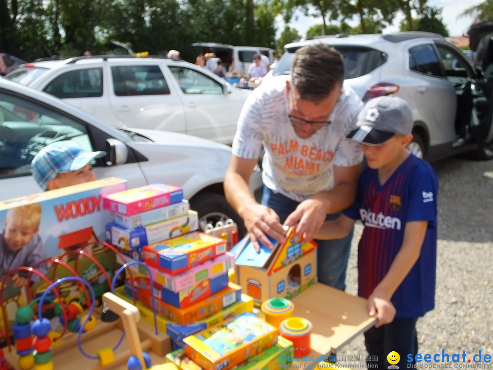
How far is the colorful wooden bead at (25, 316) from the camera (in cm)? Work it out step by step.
Endpoints: (24, 306), (24, 324)
Actual size ≈ 5.6 cm
Size in pixels = 324 - 306 = 18 px
Focal length ≈ 460 px
Depth = focal length × actual size / size in pixels = 460 × 5.6 / 18 = 143.1 cm
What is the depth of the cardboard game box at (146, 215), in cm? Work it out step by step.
Endpoints: (113, 221), (189, 207)
Actual size ≈ 28.3 cm
Size in pixels = √((189 - 113)² + (221 - 207)²) = 77 px
Depth = focal length × actual size / size in pixels = 460 × 28.3 / 77 = 169.1 cm
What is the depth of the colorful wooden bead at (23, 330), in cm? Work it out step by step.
Endpoints: (12, 331), (31, 331)
Actual size ≈ 5.6 cm
Size in pixels = 31 - 12 = 19 px
Depth = focal length × actual size / size in pixels = 460 × 5.6 / 19 = 135.6 cm
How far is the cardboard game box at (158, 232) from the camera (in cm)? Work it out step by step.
Endpoints: (106, 239), (198, 224)
Actual size ≈ 33.7 cm
Size in pixels = √((198 - 106)² + (239 - 224)²) = 93 px
Depth = focal length × actual size / size in pixels = 460 × 33.7 / 93 = 166.7 cm
